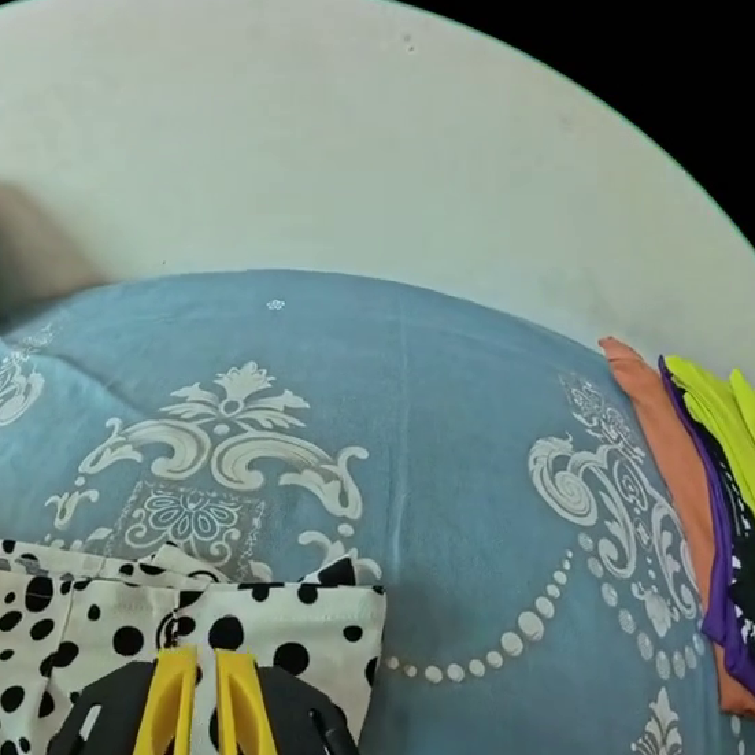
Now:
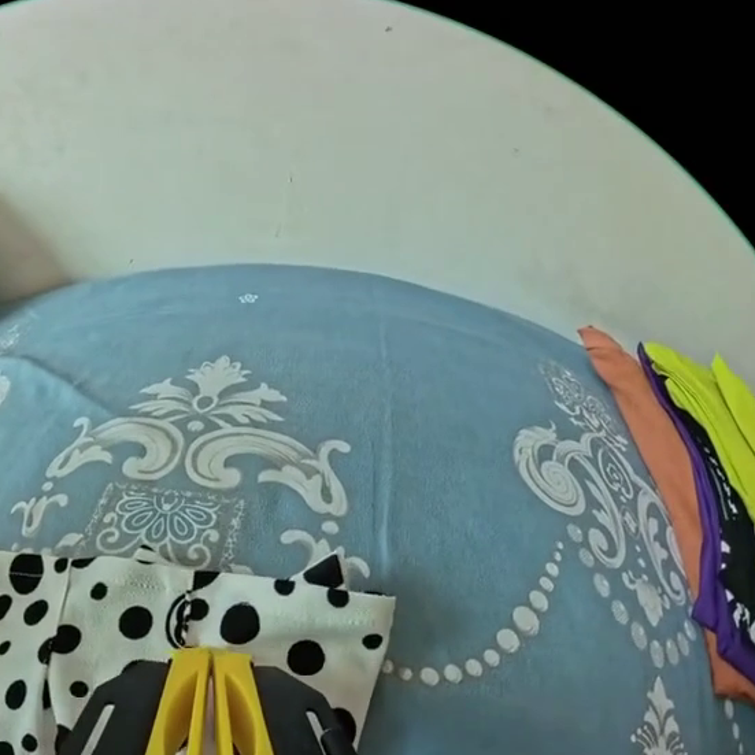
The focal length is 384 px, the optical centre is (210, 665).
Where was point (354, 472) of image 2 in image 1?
[370, 477]
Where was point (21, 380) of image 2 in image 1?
[55, 378]
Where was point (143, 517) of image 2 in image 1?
[169, 514]
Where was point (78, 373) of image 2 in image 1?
[111, 374]
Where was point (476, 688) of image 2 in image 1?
[477, 688]
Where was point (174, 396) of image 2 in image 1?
[202, 400]
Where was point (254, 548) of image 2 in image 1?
[272, 548]
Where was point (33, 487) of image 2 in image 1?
[66, 482]
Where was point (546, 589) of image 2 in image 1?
[552, 596]
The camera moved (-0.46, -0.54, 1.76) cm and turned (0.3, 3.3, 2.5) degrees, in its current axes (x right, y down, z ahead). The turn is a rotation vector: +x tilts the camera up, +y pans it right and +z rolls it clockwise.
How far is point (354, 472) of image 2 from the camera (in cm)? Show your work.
Match in image 1: (370, 477)
Lens distortion: too large to triangulate
Depth: about 26.6 cm
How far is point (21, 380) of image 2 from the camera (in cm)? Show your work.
Match in image 1: (55, 378)
Lens distortion: too large to triangulate
Depth: about 39.0 cm
